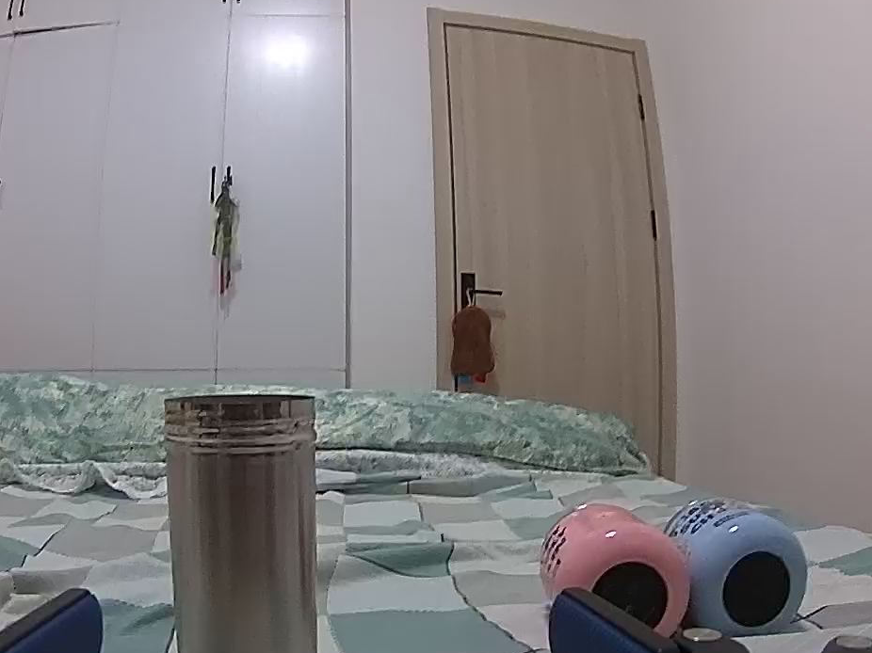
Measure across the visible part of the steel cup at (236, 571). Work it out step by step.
Physical size ≈ 6.0 cm
Edge pixels: (173, 573), (318, 570)
Size in the image = √((318 − 173)² + (573 − 570)²) = 145 px
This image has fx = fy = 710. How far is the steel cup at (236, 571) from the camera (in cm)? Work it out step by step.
Distance = focal length × physical size / size in the image = 710 × 6.0 / 145 = 29.4 cm
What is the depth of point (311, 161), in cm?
231.6
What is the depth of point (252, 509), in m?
0.268
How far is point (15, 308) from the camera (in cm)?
226.4
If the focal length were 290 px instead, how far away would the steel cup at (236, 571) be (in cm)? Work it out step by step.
Distance = focal length × physical size / size in the image = 290 × 6.0 / 145 = 12.0 cm
